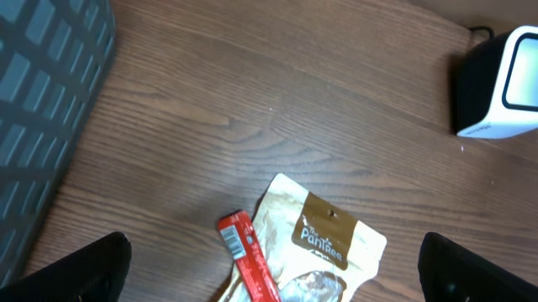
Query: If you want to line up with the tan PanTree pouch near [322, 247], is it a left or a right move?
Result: right
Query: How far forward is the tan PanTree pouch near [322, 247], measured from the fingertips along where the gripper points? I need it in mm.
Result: 143
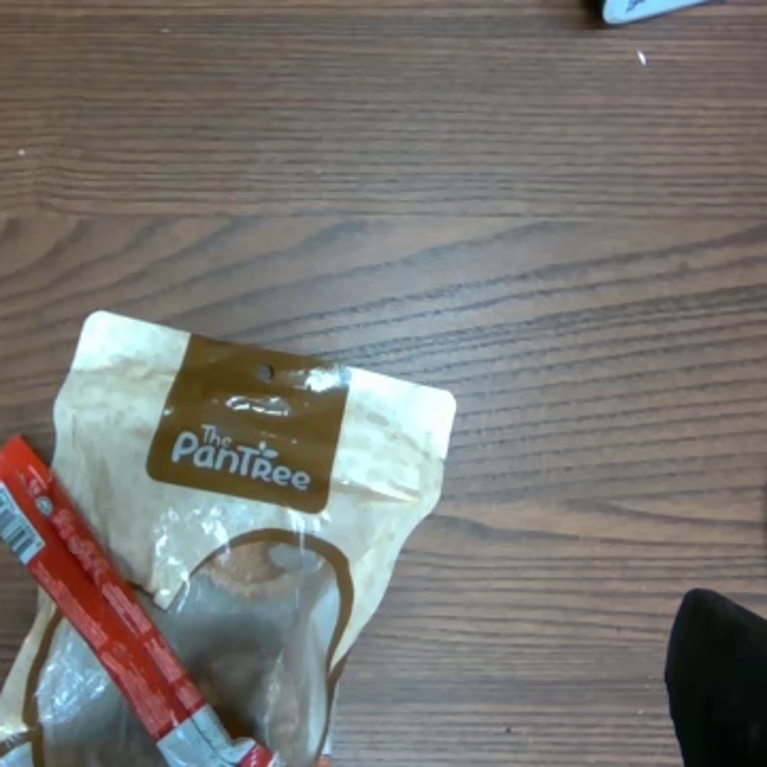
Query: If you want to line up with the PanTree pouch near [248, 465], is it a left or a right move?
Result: left
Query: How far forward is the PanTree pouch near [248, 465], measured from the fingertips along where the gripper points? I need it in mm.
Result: 150
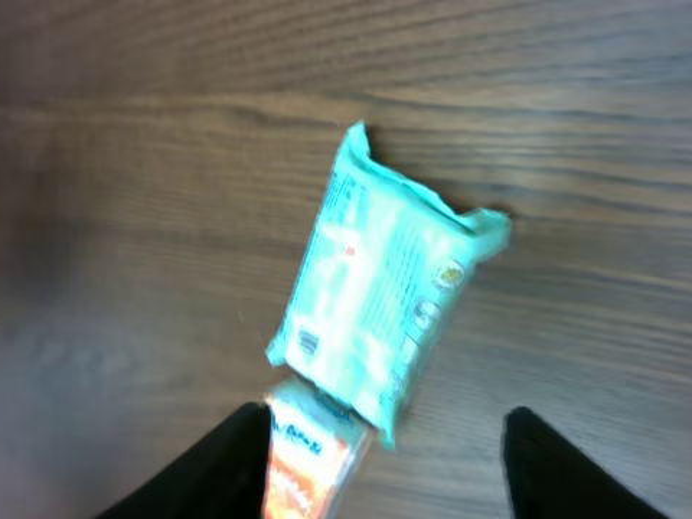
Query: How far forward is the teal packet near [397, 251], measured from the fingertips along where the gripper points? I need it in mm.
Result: 98
